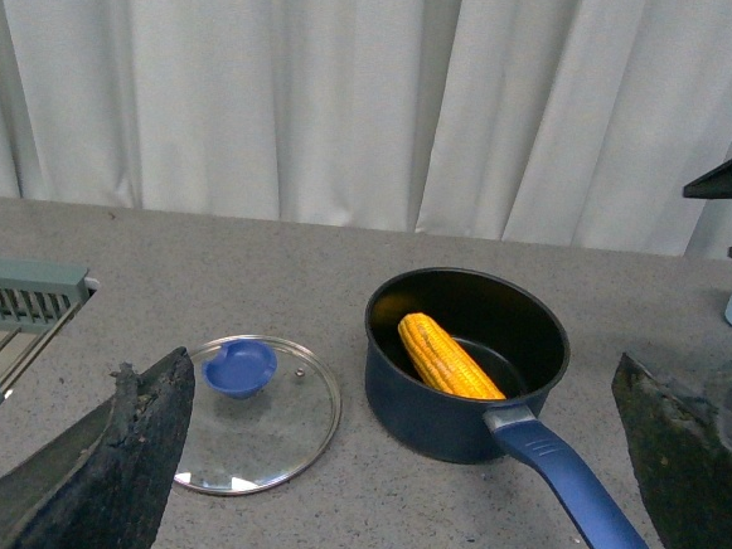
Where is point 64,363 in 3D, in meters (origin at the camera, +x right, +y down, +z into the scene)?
(-0.289, 0.085, 0.472)

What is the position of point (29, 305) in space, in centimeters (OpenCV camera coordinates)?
(-41.2, 3.8, 60.1)

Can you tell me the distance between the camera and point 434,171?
659mm

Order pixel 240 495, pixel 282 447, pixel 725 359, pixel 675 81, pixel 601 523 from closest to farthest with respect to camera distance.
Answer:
pixel 601 523
pixel 240 495
pixel 282 447
pixel 725 359
pixel 675 81

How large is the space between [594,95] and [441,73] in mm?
181

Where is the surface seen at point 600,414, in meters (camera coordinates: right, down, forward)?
(0.217, 0.130, 0.467)

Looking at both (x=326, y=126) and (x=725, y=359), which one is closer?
(x=725, y=359)

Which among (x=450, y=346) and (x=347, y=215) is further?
(x=347, y=215)

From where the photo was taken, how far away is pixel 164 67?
24.27 inches

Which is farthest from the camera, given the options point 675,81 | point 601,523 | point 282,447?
point 675,81

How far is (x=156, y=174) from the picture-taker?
2.301 ft

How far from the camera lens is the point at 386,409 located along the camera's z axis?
0.419m

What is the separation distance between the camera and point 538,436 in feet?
1.075

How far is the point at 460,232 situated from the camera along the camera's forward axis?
728 millimetres

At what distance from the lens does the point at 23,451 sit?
39.1 centimetres

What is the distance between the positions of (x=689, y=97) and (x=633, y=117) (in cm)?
6.2

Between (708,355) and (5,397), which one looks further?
(708,355)

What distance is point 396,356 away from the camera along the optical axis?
49.7 centimetres

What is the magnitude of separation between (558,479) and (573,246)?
0.502 metres

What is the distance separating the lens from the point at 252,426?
0.424 metres

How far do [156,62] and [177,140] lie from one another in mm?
100

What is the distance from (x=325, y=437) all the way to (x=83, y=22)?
566 mm

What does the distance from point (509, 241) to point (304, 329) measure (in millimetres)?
350
